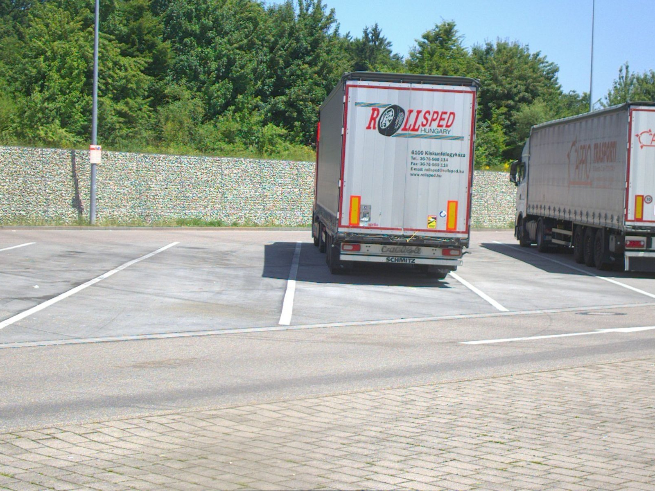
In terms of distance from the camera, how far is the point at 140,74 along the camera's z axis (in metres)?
52.9

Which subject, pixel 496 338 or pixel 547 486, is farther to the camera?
pixel 496 338

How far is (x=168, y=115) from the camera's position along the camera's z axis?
54392mm

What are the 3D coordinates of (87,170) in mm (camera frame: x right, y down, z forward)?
(-8293, -2594, 48495)

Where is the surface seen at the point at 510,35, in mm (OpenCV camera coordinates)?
(9556, -10921, 73372)

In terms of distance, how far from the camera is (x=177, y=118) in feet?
178

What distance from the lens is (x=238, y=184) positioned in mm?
53236

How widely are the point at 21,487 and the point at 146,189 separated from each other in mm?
43542

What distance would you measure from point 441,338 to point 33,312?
18.8 feet

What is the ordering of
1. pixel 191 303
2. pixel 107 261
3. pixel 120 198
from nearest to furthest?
1. pixel 191 303
2. pixel 107 261
3. pixel 120 198

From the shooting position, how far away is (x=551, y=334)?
58.8 feet

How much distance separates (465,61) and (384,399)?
198ft

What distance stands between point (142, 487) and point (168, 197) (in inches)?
1733

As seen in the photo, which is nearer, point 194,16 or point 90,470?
point 90,470

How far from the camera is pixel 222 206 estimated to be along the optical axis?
5257 centimetres

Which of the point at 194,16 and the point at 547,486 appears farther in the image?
the point at 194,16

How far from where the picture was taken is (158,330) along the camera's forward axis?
17791mm

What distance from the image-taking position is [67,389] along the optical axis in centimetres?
1161

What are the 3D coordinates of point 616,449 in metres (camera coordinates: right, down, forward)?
(1.77, 1.25, 8.64)

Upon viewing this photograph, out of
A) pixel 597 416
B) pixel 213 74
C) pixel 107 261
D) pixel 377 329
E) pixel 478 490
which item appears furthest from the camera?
pixel 213 74

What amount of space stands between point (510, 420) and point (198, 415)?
7.02 feet

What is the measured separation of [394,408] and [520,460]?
6.59 feet

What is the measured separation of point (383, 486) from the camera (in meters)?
7.21
